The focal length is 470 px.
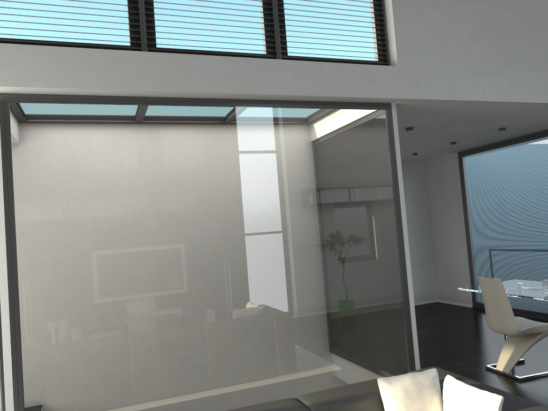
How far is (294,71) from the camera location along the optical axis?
156 inches

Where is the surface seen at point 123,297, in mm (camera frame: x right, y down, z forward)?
(-1116, 680, 3515)

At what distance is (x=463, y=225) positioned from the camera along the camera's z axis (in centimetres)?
828

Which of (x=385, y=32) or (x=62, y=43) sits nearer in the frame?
(x=62, y=43)

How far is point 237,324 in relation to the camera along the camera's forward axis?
380 cm

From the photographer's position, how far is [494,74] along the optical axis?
187 inches

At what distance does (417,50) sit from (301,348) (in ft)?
9.54

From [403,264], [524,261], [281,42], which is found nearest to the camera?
[281,42]

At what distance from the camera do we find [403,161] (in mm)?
8980

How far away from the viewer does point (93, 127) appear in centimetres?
353

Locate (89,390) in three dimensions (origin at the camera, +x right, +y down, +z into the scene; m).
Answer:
(-1.32, 1.32, 3.39)

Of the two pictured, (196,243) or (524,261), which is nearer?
(196,243)

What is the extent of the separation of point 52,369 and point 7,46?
2247 millimetres

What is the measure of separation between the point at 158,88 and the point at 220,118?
1.82ft

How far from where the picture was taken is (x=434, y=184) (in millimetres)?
8908

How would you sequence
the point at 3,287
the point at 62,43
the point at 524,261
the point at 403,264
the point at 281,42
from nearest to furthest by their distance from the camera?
the point at 3,287
the point at 62,43
the point at 281,42
the point at 403,264
the point at 524,261

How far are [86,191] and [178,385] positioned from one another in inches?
63.2

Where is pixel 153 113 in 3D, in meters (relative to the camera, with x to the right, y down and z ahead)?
(-0.94, -0.72, 3.69)

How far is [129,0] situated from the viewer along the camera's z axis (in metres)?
3.69

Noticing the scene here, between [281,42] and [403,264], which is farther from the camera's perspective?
[403,264]

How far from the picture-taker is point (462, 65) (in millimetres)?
4620

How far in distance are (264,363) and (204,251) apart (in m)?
1.04

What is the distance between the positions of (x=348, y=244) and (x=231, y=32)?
2.07 metres
